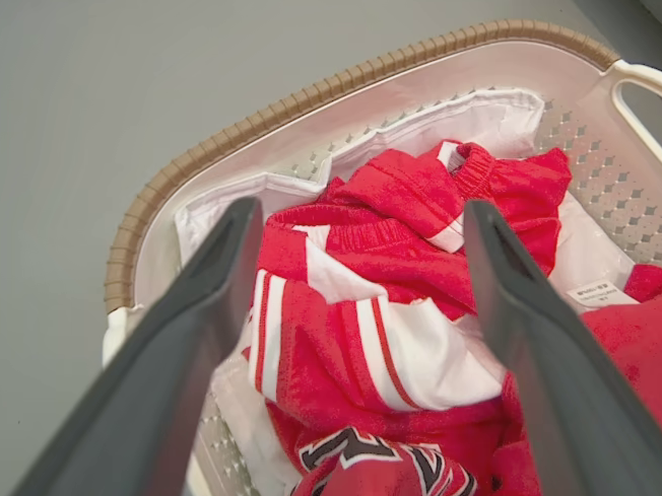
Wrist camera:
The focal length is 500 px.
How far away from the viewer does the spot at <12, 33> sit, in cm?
I'd say 43.1 centimeters.
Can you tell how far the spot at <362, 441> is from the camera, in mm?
202 millimeters.
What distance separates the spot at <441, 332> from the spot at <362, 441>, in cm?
They're about 5.6 centimeters apart.
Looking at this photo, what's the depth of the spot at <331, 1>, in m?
Close to 0.448 meters.
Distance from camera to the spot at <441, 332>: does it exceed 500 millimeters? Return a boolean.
False
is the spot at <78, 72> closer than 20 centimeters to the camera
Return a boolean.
False
